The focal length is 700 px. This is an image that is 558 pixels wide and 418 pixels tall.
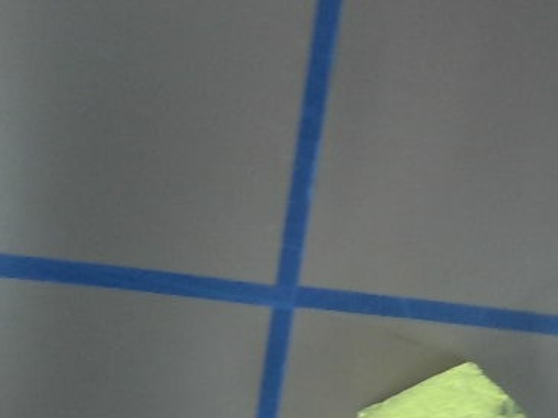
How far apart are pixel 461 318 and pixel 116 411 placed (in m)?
0.160

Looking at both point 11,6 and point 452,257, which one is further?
point 452,257

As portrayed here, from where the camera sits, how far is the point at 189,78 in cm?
28.5

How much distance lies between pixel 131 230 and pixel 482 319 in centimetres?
16.3

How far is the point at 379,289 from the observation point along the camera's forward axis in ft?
1.018

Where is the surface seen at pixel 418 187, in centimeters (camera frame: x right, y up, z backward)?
(6.1, 0.9, -30.5)

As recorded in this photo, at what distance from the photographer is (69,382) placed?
0.985 feet

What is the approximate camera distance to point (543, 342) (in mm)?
325

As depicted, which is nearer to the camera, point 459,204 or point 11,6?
point 11,6

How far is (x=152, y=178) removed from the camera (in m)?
0.290

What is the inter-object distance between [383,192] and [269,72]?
0.229 ft

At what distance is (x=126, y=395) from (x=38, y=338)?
1.76 inches

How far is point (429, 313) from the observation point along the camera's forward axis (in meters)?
0.315

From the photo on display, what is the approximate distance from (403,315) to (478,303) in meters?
0.035

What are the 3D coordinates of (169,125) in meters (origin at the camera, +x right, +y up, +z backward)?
(-0.044, 0.033, -0.287)

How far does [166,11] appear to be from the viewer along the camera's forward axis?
279mm

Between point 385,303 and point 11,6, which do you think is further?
point 385,303

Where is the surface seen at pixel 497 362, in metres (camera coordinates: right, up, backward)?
(0.103, -0.072, -0.324)

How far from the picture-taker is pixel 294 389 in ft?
1.029

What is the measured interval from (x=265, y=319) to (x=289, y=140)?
7.8cm

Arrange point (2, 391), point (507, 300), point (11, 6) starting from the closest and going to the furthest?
point (11, 6) < point (2, 391) < point (507, 300)

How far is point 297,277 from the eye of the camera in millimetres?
305

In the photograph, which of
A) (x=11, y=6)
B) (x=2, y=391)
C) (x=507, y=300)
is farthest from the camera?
(x=507, y=300)
